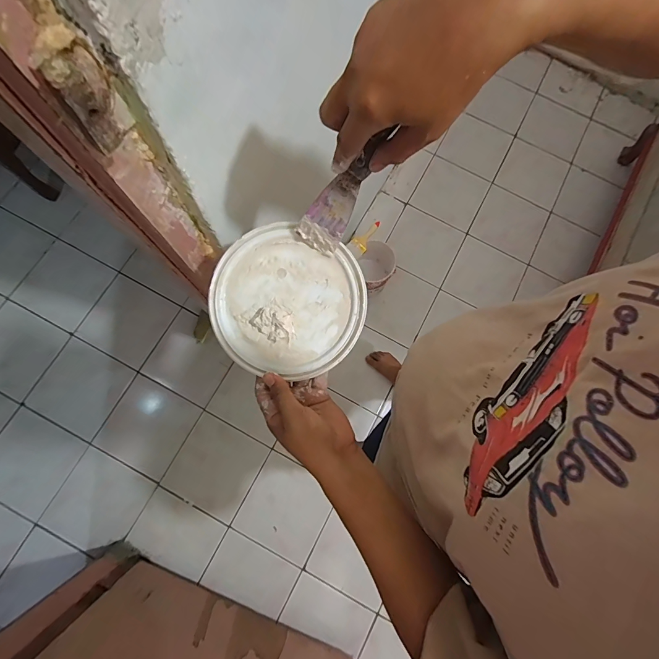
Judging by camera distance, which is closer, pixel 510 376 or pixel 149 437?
pixel 510 376

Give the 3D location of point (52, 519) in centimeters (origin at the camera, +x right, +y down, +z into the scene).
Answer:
(-100.4, 68.8, 125.9)

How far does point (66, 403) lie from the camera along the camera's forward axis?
4.444ft

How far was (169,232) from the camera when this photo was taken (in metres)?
0.390

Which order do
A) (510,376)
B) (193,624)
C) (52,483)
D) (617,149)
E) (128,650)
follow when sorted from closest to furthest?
(510,376) < (128,650) < (193,624) < (52,483) < (617,149)

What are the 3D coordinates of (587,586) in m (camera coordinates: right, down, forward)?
(0.136, 0.136, 0.184)

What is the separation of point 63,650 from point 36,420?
2.838 feet

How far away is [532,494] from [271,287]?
0.312m

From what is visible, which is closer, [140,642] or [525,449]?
[525,449]

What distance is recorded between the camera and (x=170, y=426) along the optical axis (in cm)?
135.3

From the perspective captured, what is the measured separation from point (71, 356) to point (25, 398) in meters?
0.222

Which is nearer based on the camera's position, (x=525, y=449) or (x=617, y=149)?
(x=525, y=449)

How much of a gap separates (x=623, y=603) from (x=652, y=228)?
1583 mm

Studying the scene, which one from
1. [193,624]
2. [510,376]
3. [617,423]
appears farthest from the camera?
[193,624]

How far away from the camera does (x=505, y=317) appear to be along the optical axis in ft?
1.193

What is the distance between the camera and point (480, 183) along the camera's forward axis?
5.497 ft

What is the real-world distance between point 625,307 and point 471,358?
0.474 ft

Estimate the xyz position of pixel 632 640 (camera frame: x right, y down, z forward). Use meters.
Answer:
(0.144, 0.148, 0.165)

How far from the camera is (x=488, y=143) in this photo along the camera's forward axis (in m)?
1.716

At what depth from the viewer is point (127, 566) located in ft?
3.943

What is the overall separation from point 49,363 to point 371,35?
168.1 cm

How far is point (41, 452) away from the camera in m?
1.310

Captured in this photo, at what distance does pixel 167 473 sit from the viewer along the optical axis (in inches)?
51.44
